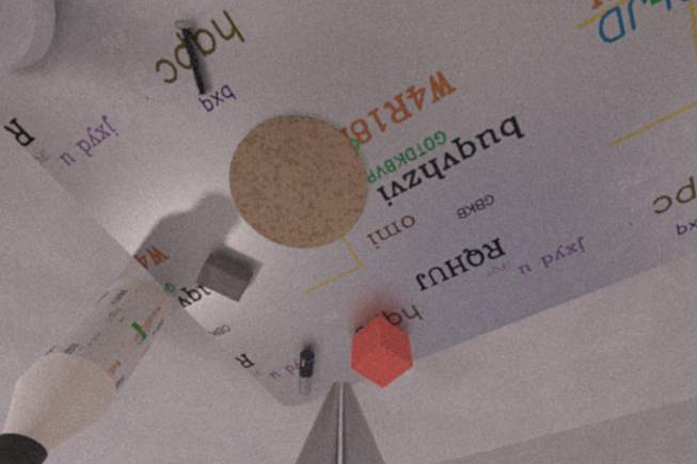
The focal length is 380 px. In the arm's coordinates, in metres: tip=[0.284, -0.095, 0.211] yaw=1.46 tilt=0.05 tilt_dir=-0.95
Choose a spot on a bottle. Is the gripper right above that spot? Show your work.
Bottle: pixel (76, 379)
Going straight down, the gripper lands at: (353, 179)
Error right in the image: about -0.173 m
Error up in the image: about -0.105 m
Image right, in the arm's axes = (cos(yaw), sin(yaw)) = (cos(1.46), sin(1.46)) = (0.111, 0.994)
Image up, in the arm's axes = (-sin(yaw), cos(yaw)) = (-0.994, 0.111)
Move = error right * image right + error up * image up = -0.173 * (0.111, 0.994) + (-0.105) * (-0.994, 0.111) = (0.085, -0.184) m
Target = tip + move = (0.284, -0.095) + (0.085, -0.184) = (0.369, -0.279) m
Distance to move = sqrt(0.085^2 + (-0.184)^2) = 0.203 m
Lined up (within 0.02 m)? 0.203 >= 0.02, so no
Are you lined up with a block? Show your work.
Block: pixel (224, 277)
Going straight down, the gripper lands at: (353, 179)
Error right in the image: about -0.103 m
Error up in the image: about -0.082 m
Image right, in the arm's axes = (cos(yaw), sin(yaw)) = (cos(1.46), sin(1.46)) = (0.111, 0.994)
Image up, in the arm's axes = (-sin(yaw), cos(yaw)) = (-0.994, 0.111)
Move = error right * image right + error up * image up = -0.103 * (0.111, 0.994) + (-0.082) * (-0.994, 0.111) = (0.070, -0.111) m
Target = tip + move = (0.284, -0.095) + (0.070, -0.111) = (0.354, -0.206) m
Distance to move = sqrt(0.070^2 + (-0.111)^2) = 0.131 m
Lined up (within 0.02 m)? 0.131 >= 0.02, so no
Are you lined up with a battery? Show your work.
Battery: pixel (305, 371)
Going straight down, the gripper lands at: (353, 179)
Error right in the image: about -0.040 m
Error up in the image: about -0.189 m
Image right, in the arm's axes = (cos(yaw), sin(yaw)) = (cos(1.46), sin(1.46)) = (0.111, 0.994)
Image up, in the arm's axes = (-sin(yaw), cos(yaw)) = (-0.994, 0.111)
Move = error right * image right + error up * image up = -0.040 * (0.111, 0.994) + (-0.189) * (-0.994, 0.111) = (0.183, -0.061) m
Target = tip + move = (0.284, -0.095) + (0.183, -0.061) = (0.467, -0.156) m
Distance to move = sqrt(0.183^2 + (-0.061)^2) = 0.193 m
Lined up (within 0.02 m)? 0.193 >= 0.02, so no
